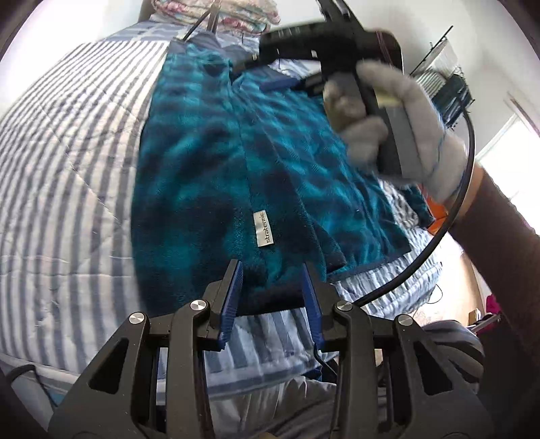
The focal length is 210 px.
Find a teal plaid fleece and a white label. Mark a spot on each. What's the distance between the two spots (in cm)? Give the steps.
Teal plaid fleece: at (209, 176), depth ≈ 18.3 cm
White label: at (264, 230), depth ≈ 16.8 cm
Gap across the image ≈ 7.0 cm
Depth gap = 18.3 - 16.8 = 1.5 cm
Straight-line distance = sqrt(gap across the image^2 + depth gap^2) = sqrt(7.0^2 + 1.5^2) = 7.2 cm
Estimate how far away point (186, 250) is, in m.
0.145
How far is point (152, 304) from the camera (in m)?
0.123
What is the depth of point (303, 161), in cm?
29.5
